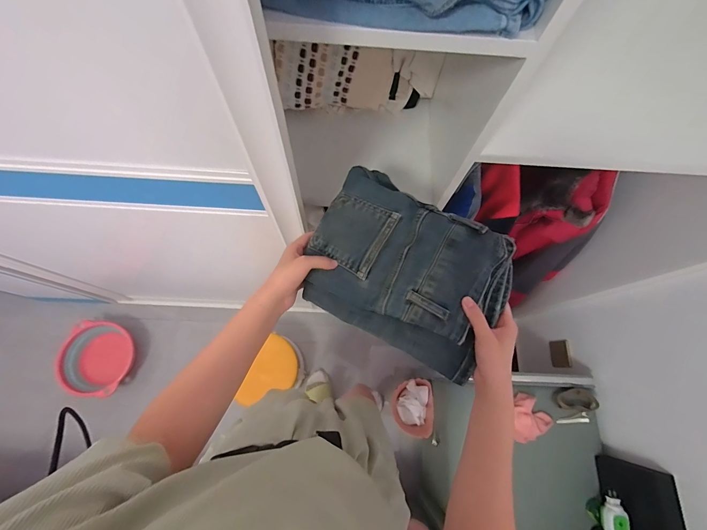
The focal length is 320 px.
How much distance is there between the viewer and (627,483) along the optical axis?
76.5 cm

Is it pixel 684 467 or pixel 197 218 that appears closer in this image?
pixel 684 467

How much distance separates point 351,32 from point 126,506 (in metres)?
0.448

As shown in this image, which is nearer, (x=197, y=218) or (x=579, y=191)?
(x=579, y=191)

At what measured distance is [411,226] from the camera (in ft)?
1.496

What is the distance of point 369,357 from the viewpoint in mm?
2072

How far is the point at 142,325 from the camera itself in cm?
130.0

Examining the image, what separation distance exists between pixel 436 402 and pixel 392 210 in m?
0.874

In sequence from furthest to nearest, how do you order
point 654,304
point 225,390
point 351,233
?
point 654,304, point 351,233, point 225,390

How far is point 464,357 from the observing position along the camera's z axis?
418 millimetres

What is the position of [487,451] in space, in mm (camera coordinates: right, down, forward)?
(153, 213, 360)

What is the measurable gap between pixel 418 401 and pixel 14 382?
184.6cm

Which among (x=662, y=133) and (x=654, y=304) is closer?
(x=662, y=133)

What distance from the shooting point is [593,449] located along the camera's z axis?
84.9 centimetres

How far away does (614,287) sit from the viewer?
2.765ft

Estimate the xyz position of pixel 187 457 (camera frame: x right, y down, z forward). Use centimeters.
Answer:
(-18.2, 21.0, 34.4)

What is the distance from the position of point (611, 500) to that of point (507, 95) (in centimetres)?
95.6

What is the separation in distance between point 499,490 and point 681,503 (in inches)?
29.80

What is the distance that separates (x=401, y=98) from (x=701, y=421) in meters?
1.000

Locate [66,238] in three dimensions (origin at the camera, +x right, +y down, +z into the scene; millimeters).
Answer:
(-1008, -93, 1106)

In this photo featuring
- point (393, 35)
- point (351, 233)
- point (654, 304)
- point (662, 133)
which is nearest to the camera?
point (393, 35)

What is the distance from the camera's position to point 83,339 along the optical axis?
127.5 centimetres

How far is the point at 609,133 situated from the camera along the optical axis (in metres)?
0.668
